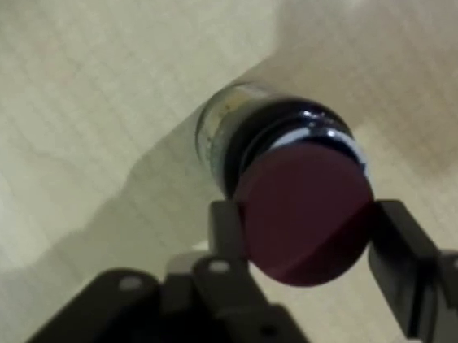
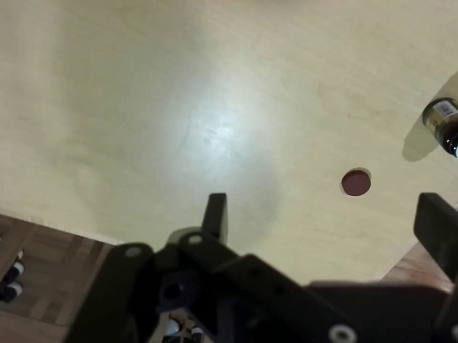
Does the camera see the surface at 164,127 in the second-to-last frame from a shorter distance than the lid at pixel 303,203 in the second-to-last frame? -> No.
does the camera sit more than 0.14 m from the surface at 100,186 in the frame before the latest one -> Yes.
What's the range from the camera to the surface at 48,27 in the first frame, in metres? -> 0.234 m.
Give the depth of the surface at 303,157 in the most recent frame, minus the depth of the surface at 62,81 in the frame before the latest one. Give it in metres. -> 0.240 m.
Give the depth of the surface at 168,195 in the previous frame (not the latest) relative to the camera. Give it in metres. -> 0.260 m.
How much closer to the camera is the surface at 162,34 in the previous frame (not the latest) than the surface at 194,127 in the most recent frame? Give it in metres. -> 0.223 m.
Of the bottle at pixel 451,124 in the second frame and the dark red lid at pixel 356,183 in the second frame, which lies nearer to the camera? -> The bottle.
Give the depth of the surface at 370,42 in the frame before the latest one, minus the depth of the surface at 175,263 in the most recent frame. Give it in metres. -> 0.146 m.
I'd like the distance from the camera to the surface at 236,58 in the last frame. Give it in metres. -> 0.409 m.
